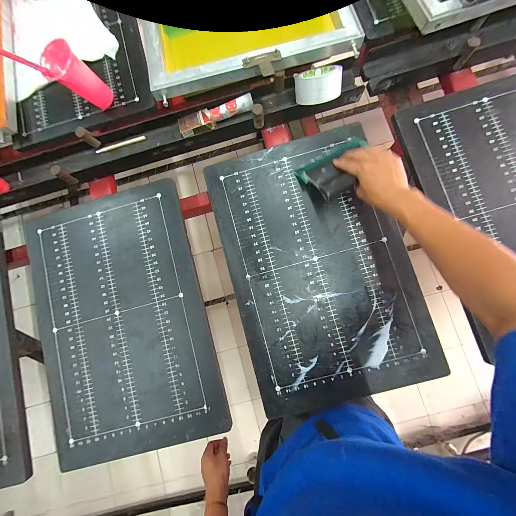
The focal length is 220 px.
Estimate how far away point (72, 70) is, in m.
0.48
